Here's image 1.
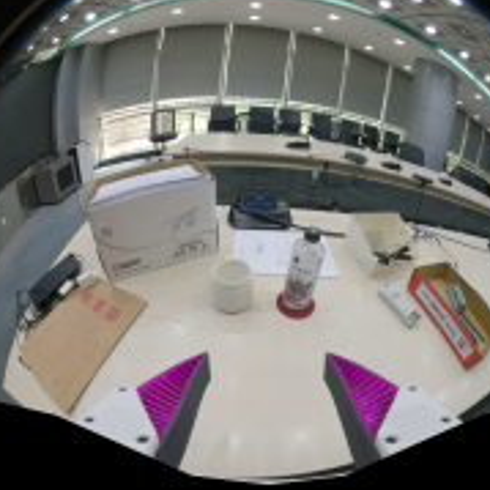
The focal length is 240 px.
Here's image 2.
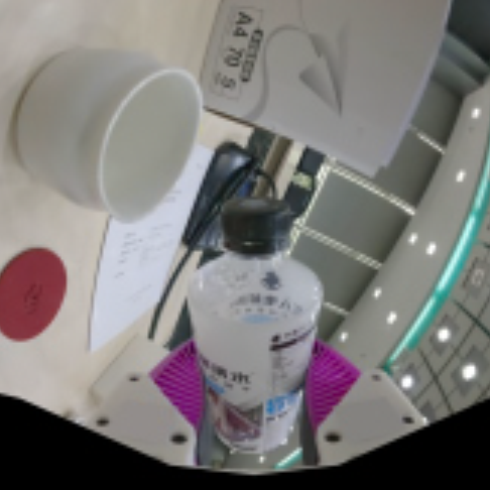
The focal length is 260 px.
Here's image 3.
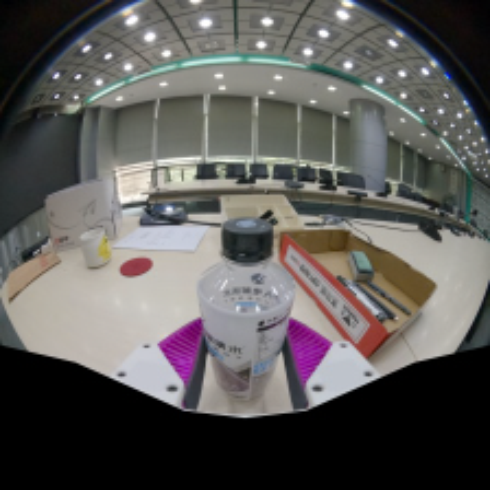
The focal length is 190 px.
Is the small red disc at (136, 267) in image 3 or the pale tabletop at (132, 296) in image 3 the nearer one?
pale tabletop
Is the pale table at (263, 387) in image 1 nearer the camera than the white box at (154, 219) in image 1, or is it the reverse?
pale table
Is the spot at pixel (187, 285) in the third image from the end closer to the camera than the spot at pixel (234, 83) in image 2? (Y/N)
N
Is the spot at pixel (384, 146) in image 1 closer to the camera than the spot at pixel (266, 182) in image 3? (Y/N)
N
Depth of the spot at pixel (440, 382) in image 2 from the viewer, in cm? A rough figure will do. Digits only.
180
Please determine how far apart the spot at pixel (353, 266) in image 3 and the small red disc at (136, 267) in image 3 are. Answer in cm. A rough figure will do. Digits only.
53
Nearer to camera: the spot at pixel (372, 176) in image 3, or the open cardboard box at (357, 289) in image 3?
open cardboard box at (357, 289) in image 3
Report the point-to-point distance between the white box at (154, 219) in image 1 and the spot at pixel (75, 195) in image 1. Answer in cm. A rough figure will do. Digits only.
387
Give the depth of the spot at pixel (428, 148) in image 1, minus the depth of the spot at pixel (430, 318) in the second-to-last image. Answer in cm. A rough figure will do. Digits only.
68
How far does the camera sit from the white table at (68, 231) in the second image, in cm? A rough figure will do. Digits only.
18
